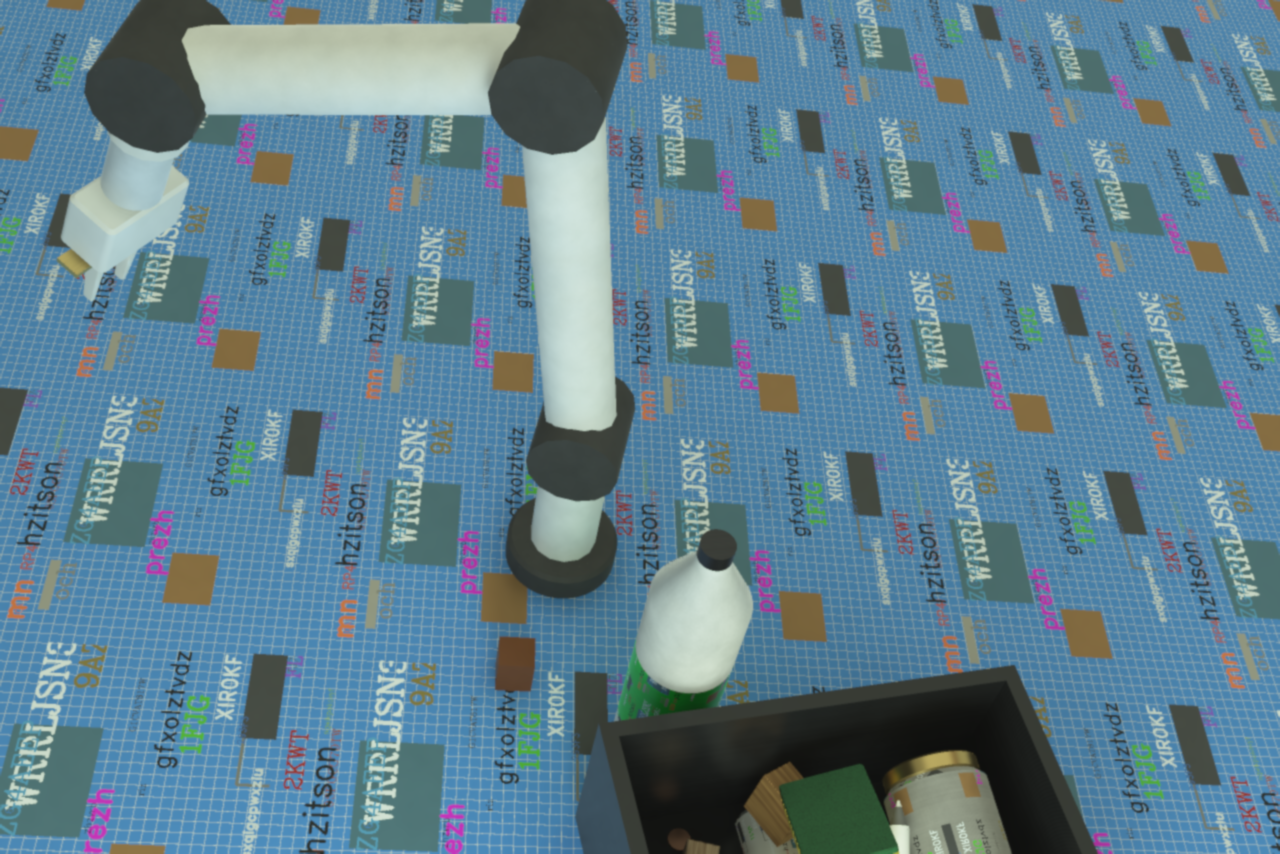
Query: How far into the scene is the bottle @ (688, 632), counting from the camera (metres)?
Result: 1.2 m
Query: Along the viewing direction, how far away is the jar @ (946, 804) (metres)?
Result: 1.3 m
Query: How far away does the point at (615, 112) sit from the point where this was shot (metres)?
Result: 2.1 m
